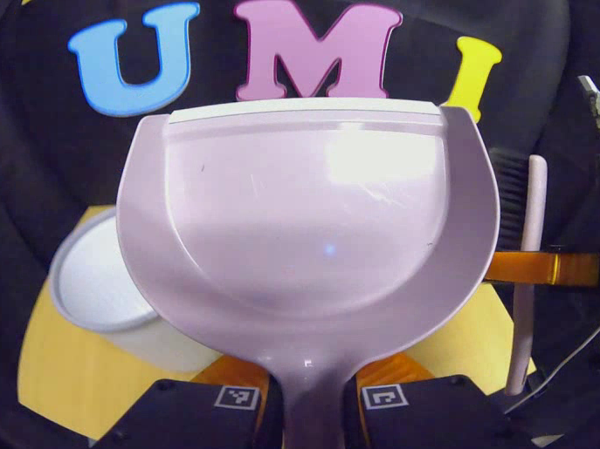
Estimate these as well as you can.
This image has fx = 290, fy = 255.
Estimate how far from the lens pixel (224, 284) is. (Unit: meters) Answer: 0.138
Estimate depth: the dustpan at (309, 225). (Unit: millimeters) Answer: 140
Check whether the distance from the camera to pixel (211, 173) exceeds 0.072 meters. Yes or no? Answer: Yes
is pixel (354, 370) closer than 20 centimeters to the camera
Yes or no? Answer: Yes
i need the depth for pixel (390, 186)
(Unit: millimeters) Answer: 138
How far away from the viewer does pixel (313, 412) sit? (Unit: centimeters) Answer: 8.1
